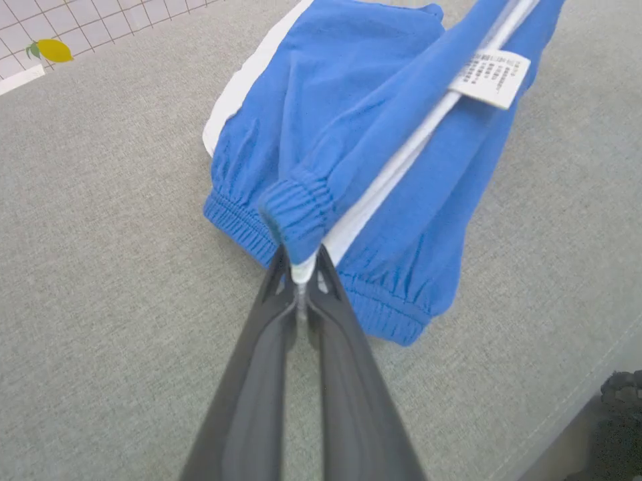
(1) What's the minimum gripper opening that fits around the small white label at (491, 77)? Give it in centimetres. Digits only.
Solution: 2.1
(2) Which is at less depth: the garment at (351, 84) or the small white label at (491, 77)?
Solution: small white label
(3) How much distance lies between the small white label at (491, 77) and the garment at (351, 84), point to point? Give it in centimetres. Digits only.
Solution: 14.9
